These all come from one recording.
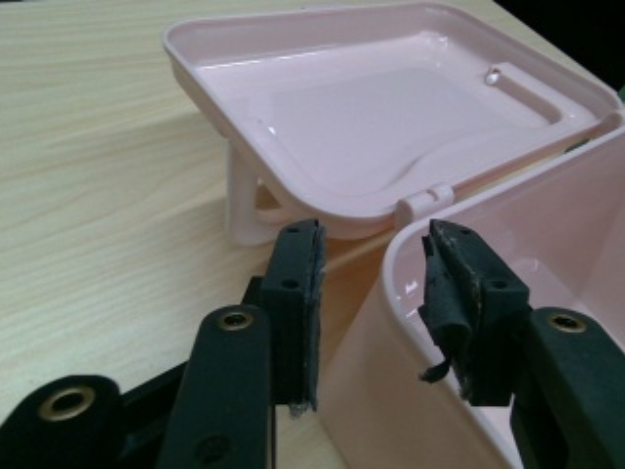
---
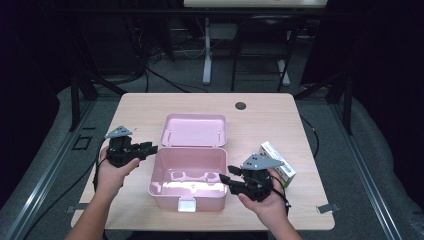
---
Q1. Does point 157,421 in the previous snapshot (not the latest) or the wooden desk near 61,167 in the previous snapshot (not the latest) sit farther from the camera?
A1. the wooden desk near 61,167 in the previous snapshot (not the latest)

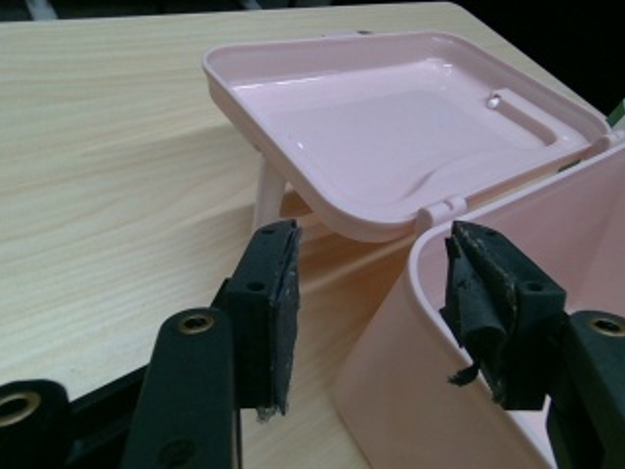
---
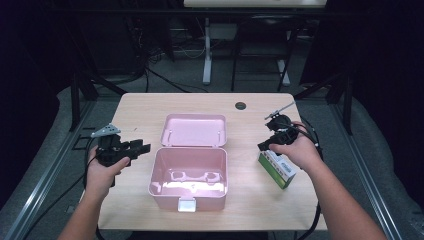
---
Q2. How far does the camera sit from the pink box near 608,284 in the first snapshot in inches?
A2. 10.5 inches

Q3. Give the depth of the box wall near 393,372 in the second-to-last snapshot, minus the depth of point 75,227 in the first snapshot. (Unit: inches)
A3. -3.1 inches

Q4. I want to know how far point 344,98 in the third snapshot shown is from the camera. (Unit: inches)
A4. 10.7 inches

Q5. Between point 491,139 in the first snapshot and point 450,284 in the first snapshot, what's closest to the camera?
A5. point 450,284 in the first snapshot

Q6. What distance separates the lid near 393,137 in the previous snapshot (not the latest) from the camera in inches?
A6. 9.9 inches

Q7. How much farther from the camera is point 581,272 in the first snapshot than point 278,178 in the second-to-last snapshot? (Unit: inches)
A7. 2.4 inches

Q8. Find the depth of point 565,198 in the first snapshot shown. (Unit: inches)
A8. 8.6 inches

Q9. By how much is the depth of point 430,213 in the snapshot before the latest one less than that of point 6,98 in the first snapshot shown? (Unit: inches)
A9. 5.8 inches

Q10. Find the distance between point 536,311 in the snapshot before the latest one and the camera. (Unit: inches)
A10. 2.8 inches

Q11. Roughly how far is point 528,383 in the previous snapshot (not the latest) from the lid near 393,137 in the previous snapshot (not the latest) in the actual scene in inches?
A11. 7.8 inches

